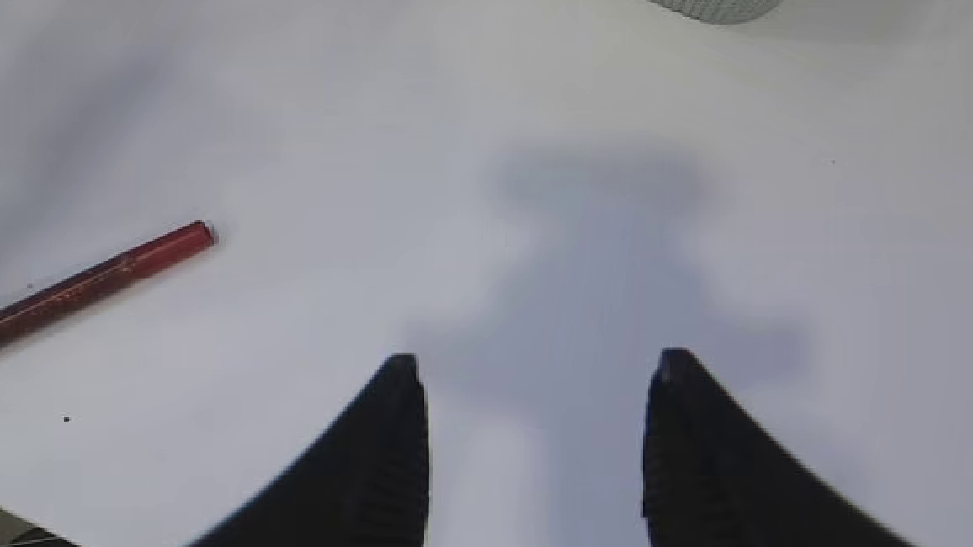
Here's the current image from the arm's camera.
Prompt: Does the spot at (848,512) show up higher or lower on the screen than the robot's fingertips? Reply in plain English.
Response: In the shot, the spot at (848,512) appears lower than the robot's fingertips.

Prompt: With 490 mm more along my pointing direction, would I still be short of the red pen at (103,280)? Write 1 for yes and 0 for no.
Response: 0

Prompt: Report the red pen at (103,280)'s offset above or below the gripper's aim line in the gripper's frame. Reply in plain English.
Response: For the arm to point straight at the red pen at (103,280), its up/down shift in gripper coordinates is 103 mm down.

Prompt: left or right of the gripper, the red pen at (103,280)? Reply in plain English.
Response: Relative to the end effector, the red pen at (103,280) falls on the left.

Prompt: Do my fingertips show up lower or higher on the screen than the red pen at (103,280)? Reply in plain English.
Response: The fingertips are lower in the picture.

